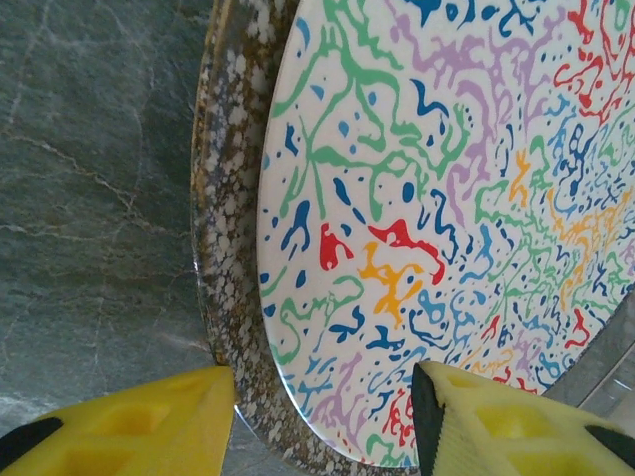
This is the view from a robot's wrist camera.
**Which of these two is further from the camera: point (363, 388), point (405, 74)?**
point (363, 388)

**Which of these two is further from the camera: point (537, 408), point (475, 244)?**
point (475, 244)

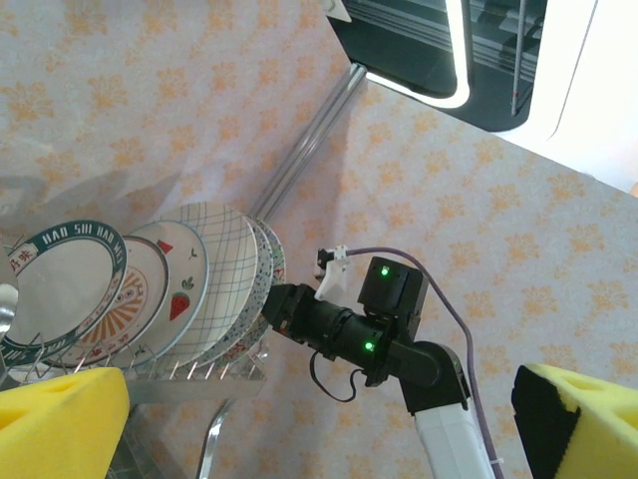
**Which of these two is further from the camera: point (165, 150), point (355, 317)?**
point (165, 150)

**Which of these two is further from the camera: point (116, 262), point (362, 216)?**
point (362, 216)

